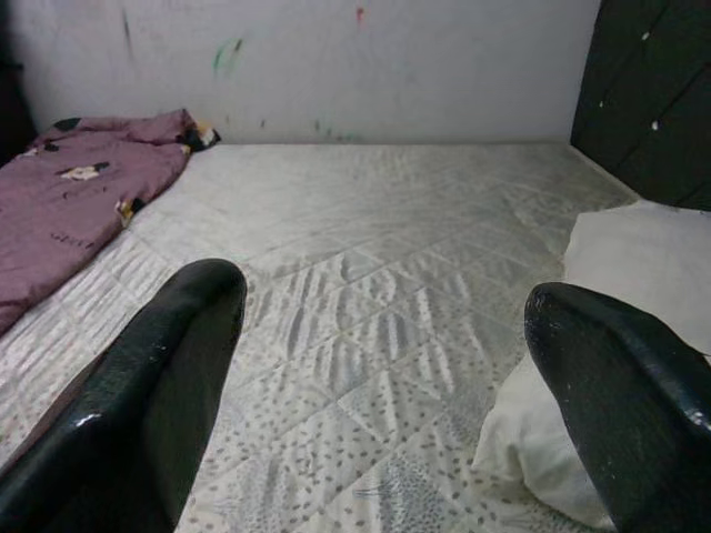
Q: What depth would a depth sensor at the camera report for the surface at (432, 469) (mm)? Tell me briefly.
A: Somewhere near 493 mm.
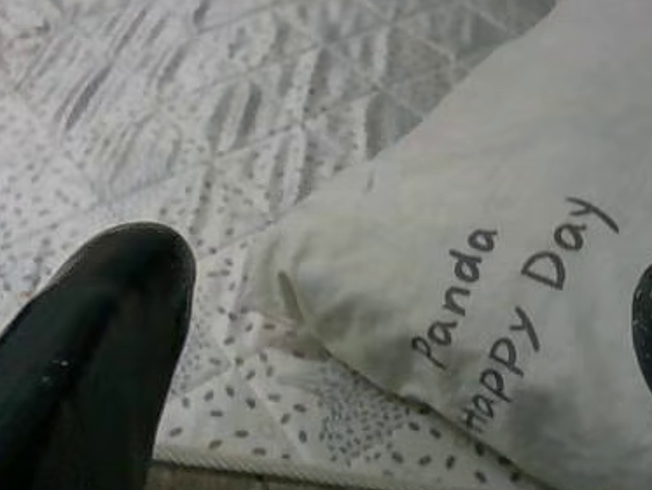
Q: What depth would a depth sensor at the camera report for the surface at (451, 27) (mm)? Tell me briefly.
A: Somewhere near 809 mm.
